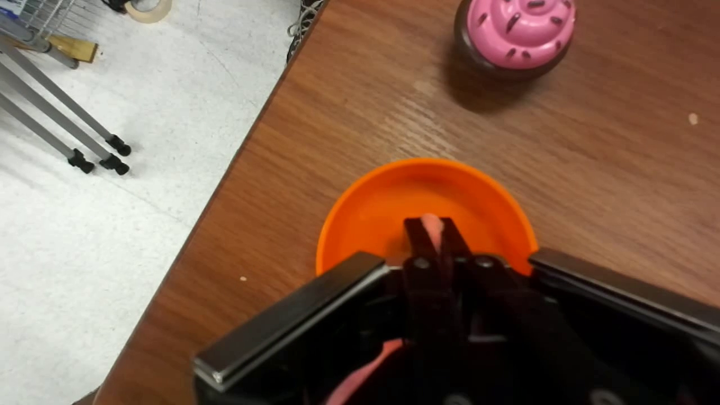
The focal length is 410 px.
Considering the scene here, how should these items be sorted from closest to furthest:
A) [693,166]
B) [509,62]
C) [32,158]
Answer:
[509,62], [693,166], [32,158]

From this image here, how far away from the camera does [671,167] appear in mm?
196

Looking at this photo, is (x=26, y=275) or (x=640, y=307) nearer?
(x=640, y=307)

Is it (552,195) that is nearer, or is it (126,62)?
(552,195)

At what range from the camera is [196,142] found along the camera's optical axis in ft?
3.295

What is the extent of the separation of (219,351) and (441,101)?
6.33 inches

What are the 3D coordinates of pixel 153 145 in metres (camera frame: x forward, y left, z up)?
(1.005, 0.499, 0.137)

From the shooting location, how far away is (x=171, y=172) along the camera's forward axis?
99.6 cm

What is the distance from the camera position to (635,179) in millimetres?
196

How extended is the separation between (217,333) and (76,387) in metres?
1.003

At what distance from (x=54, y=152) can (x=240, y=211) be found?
1.061 metres

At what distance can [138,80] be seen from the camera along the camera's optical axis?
3.373 feet

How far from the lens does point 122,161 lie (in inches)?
39.38

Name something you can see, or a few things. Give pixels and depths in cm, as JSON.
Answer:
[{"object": "bowl", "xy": [366, 194], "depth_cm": 19.2}, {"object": "cupcake", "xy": [521, 33], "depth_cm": 16.3}]

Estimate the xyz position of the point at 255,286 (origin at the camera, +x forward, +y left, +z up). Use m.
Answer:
(0.199, 0.050, -0.041)

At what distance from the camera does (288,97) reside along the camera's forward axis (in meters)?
0.211

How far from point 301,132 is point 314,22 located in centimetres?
6.0

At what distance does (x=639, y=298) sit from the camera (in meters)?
0.107
